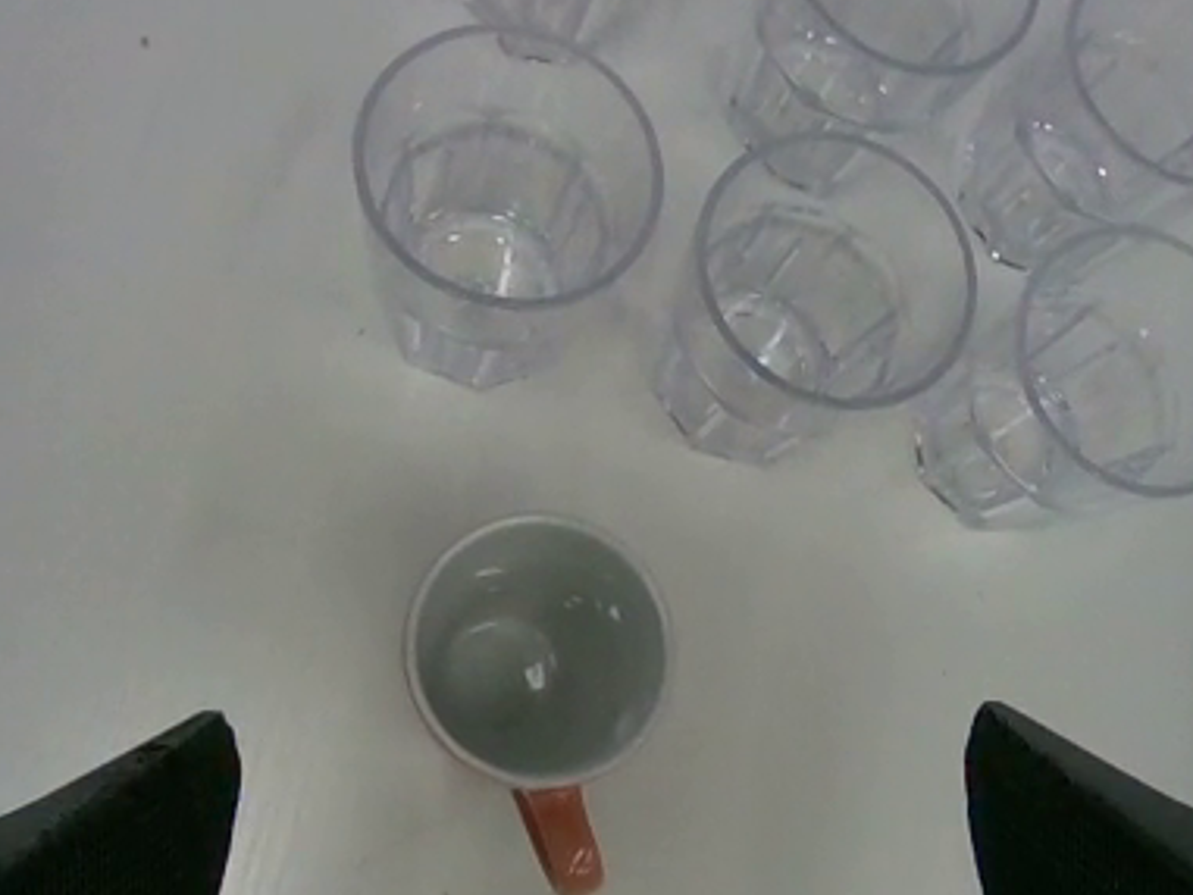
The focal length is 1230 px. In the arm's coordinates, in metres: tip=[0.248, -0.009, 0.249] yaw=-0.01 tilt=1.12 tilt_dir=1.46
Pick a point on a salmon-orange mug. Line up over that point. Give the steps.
Salmon-orange mug: at (537, 646)
Going straight down, the gripper lands at: (437, 819)
Offset right in the image ≈ 0.028 m
Offset up in the image ≈ 0.053 m
Image right, in the arm's axes = (cos(yaw), sin(yaw)) = (cos(-0.01), sin(-0.01)) = (1.000, -0.010)
Image up, in the arm's axes = (-sin(yaw), cos(yaw)) = (0.010, 1.000)
Move = offset right × image right + offset up × image up = 0.028 × (1.000, -0.010) + 0.053 × (0.010, 1.000) = (0.029, 0.053) m
New position = tip + move = (0.248, -0.009) + (0.029, 0.053) = (0.277, 0.044) m
Length of the move = √(0.029² + 0.053²) = 0.060 m
Lined up to begin with (within 0.02 m)? 0.060 ≥ 0.02, so no
